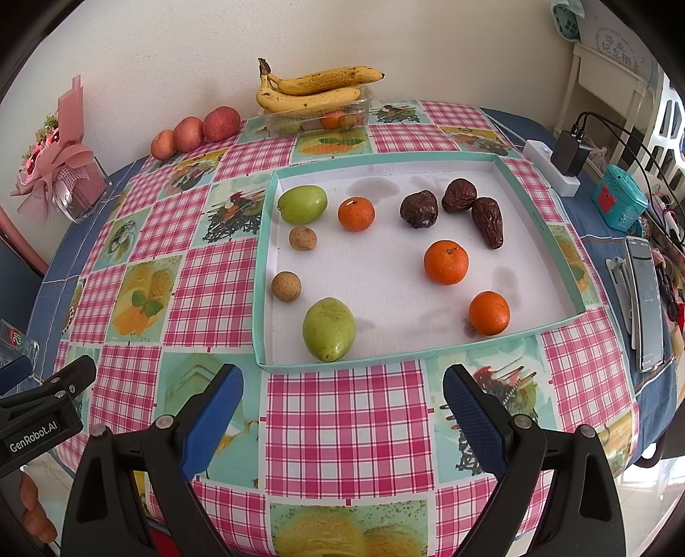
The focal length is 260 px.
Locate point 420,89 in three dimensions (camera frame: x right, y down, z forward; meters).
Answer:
(0.164, -0.427, 0.407)

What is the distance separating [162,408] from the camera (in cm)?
18.6

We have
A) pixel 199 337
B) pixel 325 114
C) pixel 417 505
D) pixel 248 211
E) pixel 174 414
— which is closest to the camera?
pixel 417 505

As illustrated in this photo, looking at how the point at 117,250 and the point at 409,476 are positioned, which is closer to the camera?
the point at 409,476

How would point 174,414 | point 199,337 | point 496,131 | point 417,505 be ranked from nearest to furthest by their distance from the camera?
point 417,505, point 174,414, point 199,337, point 496,131

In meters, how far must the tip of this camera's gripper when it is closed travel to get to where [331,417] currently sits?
0.07

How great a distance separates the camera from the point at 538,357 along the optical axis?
0.18 m

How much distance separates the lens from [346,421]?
176 mm

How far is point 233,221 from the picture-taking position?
29.2cm

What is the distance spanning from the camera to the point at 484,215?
223mm

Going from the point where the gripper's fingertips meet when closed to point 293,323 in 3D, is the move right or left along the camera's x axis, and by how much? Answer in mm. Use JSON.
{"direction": "left", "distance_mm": 42}

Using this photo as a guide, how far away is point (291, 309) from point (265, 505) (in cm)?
16.5

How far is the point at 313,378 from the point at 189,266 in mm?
194

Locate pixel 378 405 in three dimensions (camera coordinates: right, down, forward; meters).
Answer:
(0.027, 0.081, 0.180)

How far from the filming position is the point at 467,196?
23.5 centimetres

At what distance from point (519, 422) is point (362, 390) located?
13.5cm

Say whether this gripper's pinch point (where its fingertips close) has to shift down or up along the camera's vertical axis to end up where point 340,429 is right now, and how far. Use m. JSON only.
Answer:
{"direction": "down", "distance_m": 0.061}

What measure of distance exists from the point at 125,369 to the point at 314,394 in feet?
0.71

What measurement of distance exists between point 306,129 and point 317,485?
47.0cm

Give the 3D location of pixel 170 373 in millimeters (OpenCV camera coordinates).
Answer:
(-163, 76, 204)

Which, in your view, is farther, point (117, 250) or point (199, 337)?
point (117, 250)

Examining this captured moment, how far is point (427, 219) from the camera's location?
0.757 ft

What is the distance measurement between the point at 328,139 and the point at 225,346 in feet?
1.07

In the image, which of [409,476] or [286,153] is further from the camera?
[286,153]

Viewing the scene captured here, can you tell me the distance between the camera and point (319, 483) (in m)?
0.15

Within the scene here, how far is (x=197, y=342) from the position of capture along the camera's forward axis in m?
0.22

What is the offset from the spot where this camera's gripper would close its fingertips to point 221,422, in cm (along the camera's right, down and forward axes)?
(-4.6, 1.1, -4.7)
